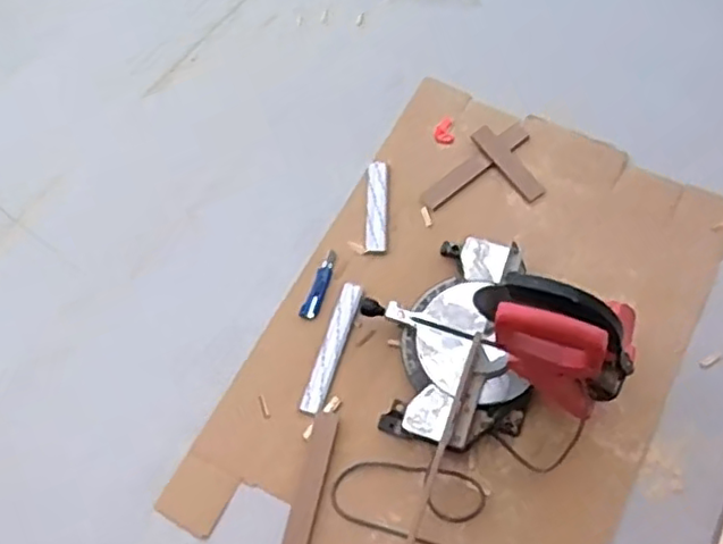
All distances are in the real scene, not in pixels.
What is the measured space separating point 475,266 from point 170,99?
839mm

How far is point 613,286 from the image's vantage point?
4.931 feet

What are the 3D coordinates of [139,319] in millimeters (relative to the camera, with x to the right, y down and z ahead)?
(-489, 105, 1581)

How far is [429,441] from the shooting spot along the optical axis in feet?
4.449

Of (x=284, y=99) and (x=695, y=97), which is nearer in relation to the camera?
(x=284, y=99)

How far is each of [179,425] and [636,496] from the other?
35.79 inches

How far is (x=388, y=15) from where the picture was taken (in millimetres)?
1775

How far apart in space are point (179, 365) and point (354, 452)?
1.424ft

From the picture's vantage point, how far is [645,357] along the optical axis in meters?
1.448

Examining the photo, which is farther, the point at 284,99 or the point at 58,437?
the point at 284,99

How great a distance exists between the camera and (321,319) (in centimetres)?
151.1

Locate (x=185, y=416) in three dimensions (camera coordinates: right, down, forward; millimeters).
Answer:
(-367, 300, 1501)

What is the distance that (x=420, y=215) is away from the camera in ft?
5.243

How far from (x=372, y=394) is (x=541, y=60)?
1299mm

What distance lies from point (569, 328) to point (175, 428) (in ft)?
2.818

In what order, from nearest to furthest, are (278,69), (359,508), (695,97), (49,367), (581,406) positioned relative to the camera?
(581,406) → (359,508) → (49,367) → (278,69) → (695,97)

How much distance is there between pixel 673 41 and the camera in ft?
6.331

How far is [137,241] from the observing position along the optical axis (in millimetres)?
1631

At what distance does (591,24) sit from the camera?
206.4cm

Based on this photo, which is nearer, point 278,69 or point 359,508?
point 359,508

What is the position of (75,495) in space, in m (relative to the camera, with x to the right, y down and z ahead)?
(-0.583, 0.456, 1.468)

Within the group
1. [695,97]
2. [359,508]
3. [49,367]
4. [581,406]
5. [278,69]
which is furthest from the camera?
[695,97]

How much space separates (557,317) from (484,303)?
21.0cm
